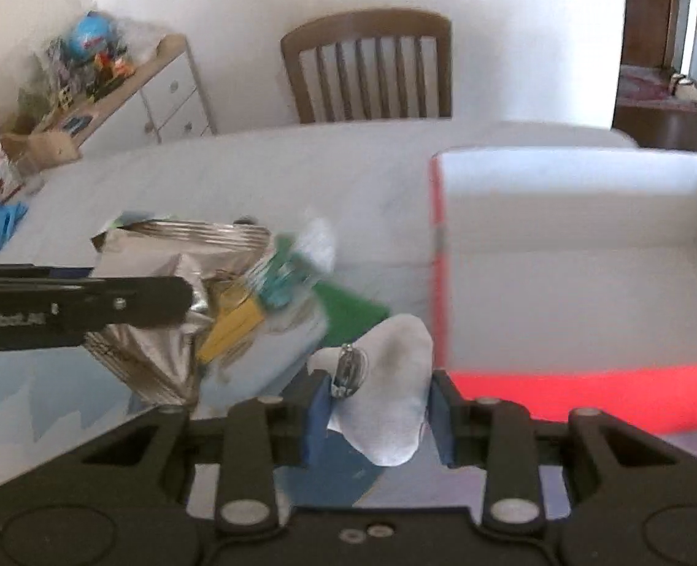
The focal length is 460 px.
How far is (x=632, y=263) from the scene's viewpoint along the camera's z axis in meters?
0.39

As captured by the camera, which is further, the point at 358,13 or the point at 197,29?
the point at 197,29

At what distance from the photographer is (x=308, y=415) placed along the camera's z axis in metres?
0.10

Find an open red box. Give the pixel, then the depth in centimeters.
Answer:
(625, 384), 20.8 centimeters

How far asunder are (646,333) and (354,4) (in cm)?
115.5

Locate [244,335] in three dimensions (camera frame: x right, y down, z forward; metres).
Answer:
(-0.096, 0.048, 0.412)

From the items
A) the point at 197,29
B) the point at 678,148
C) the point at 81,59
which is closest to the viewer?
the point at 81,59

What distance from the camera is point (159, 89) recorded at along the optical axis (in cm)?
110.2

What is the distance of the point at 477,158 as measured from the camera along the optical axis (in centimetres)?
36.2

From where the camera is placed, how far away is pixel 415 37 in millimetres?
1071

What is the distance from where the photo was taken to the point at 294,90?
1.20 meters

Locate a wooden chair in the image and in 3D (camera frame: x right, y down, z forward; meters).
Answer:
[367, 65], at (0.047, -0.611, 1.181)

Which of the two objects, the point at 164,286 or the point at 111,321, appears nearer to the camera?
the point at 111,321

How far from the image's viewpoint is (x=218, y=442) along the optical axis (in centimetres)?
8.7

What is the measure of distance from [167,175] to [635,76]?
2.92m

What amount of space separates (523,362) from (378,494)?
15.2 centimetres

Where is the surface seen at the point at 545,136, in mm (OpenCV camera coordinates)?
(270, -203, 566)

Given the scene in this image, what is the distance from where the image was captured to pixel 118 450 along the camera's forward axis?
0.251 ft

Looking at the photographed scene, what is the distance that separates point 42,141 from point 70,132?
8.4cm
